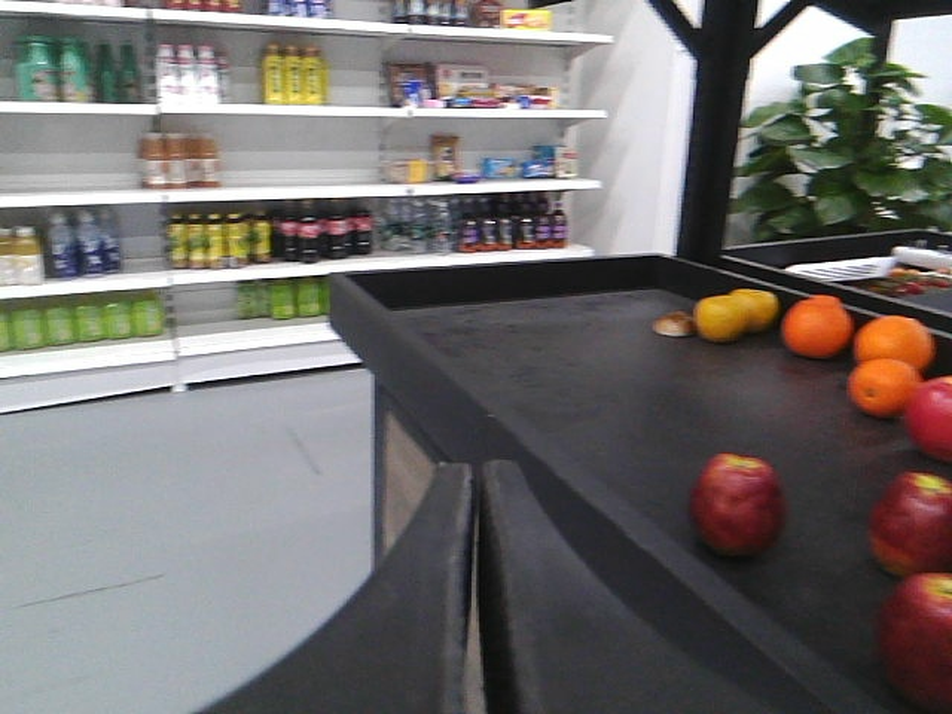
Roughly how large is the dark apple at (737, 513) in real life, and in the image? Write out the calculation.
Physical size ~ 7.8 cm
Edge pixels: (737, 455), (737, 555)
Apparent size = 555 - 455 = 100 px
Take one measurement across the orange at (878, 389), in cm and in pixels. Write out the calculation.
Physical size ~ 7.1 cm
Edge pixels: (866, 411), (896, 360)
Apparent size = sqrt((896 - 866)**2 + (411 - 360)**2) = 59 px
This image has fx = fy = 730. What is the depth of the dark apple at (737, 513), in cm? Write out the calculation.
Distance from the camera = focal length * physical size / apparent size = 730 * 7.8 / 100 = 56.9 cm
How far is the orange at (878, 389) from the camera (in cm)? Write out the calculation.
Distance from the camera = focal length * physical size / apparent size = 730 * 7.1 / 59 = 87.8 cm
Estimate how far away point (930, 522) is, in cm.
54.7
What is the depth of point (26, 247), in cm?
242.9
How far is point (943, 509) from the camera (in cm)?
54.9
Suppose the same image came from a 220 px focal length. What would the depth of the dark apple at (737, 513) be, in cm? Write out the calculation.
Distance from the camera = focal length * physical size / apparent size = 220 * 7.8 / 100 = 17.2 cm
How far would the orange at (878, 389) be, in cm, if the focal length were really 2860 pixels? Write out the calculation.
Distance from the camera = focal length * physical size / apparent size = 2860 * 7.1 / 59 = 344.2 cm
